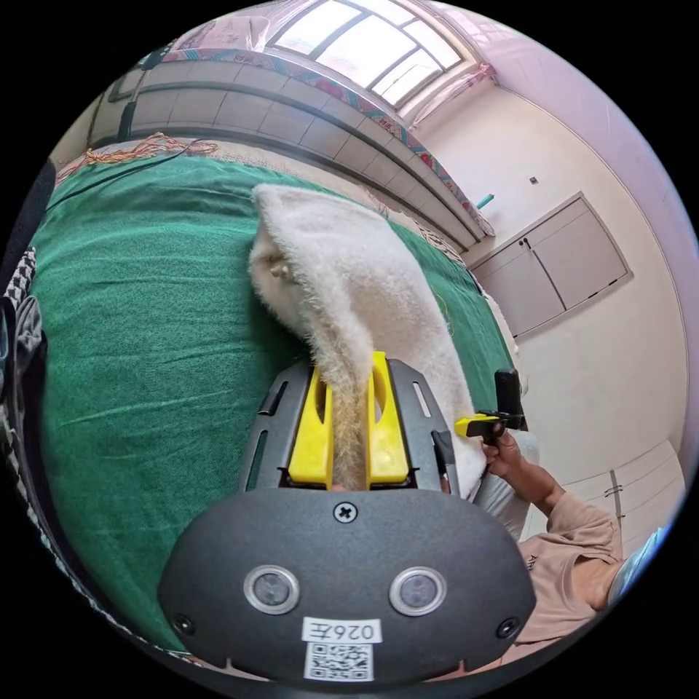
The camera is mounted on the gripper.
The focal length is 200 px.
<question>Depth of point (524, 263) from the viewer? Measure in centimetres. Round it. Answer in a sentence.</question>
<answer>From where the picture was taken, point (524, 263) is about 165 centimetres away.</answer>
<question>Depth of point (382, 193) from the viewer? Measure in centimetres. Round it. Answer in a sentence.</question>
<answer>From where the picture was taken, point (382, 193) is about 109 centimetres away.</answer>
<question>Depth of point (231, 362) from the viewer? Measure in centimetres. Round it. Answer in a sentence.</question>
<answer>From where the picture was taken, point (231, 362) is about 17 centimetres away.</answer>
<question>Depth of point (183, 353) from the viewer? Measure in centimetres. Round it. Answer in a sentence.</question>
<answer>From where the picture was taken, point (183, 353) is about 15 centimetres away.</answer>
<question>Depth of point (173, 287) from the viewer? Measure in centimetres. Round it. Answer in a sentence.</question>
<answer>From where the picture was taken, point (173, 287) is about 16 centimetres away.</answer>
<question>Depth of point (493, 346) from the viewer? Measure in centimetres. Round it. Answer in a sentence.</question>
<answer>From where the picture was taken, point (493, 346) is about 72 centimetres away.</answer>
